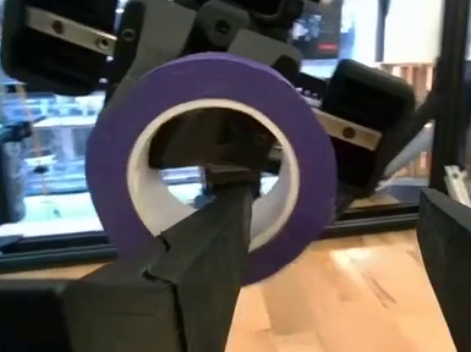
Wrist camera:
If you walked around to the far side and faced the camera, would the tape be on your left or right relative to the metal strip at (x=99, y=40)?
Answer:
left
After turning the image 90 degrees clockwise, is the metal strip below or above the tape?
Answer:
above
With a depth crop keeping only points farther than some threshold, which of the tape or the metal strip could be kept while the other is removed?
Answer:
the metal strip
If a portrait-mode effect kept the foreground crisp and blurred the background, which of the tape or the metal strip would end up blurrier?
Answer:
the metal strip
